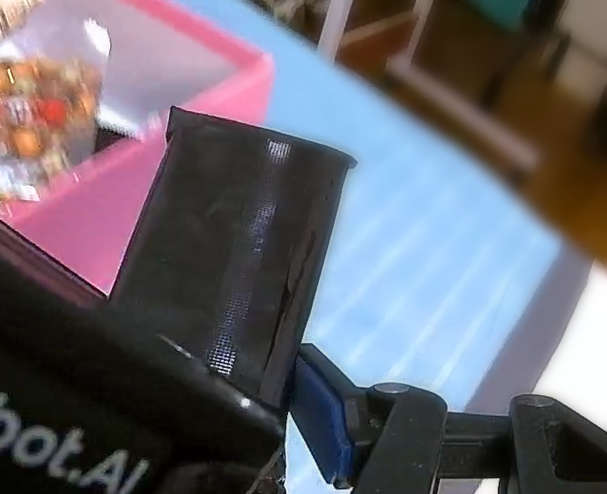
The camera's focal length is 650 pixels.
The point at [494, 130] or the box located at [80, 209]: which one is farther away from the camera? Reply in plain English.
Seen from the camera, of the point at [494, 130] and the box located at [80, 209] the further one is the point at [494, 130].
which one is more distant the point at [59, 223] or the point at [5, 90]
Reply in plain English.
Comparing how far the point at [59, 223] and the point at [5, 90] are from the camera, the farther is the point at [5, 90].
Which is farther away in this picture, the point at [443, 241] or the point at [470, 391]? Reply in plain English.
Of the two, the point at [443, 241] and the point at [470, 391], the farther is the point at [443, 241].
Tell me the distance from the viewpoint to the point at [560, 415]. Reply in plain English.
The point at [560, 415] lies at roughly 0.097 m from the camera.
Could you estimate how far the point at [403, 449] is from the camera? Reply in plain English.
The photo places the point at [403, 449] at a depth of 0.090 m.
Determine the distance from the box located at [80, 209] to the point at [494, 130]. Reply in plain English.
The distance from the box located at [80, 209] to the point at [494, 130] is 1.172 m.
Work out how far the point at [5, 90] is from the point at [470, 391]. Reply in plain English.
The point at [5, 90] and the point at [470, 391] sit about 0.325 m from each other.
